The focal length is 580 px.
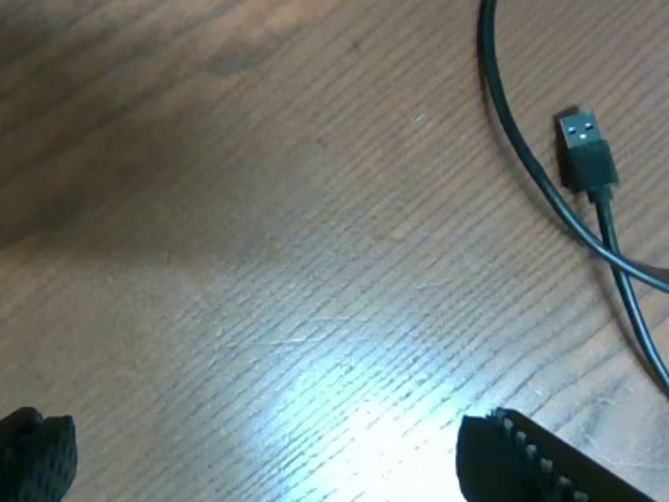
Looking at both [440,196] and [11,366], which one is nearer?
[11,366]

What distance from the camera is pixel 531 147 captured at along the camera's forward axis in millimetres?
231

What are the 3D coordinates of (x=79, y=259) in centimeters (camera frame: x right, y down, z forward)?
(-8.9, 0.3, 19.5)

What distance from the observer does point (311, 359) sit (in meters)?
0.213

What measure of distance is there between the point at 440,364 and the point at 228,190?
3.99 inches

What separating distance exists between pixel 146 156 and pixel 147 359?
72 mm

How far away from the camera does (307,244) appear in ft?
0.696

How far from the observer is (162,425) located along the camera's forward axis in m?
0.201

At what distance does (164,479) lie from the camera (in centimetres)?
20.2

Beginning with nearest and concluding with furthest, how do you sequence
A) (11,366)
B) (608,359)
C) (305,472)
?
(11,366)
(305,472)
(608,359)

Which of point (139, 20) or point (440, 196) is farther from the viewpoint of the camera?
point (440, 196)

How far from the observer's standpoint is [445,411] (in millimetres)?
224

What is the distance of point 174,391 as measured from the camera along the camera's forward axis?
202 mm

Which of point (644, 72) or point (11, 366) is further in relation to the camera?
point (644, 72)

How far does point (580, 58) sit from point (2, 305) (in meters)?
0.233

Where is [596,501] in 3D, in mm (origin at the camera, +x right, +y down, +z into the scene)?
(29, 28, 69)

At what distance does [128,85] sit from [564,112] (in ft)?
0.539

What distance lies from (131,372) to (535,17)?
0.659ft

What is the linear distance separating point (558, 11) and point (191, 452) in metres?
0.216

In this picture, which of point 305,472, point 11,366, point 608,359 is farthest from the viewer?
point 608,359

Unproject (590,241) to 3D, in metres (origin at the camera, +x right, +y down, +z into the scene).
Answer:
(0.093, -0.004, 0.225)

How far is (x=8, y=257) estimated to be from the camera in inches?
7.46

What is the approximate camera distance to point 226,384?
0.677ft
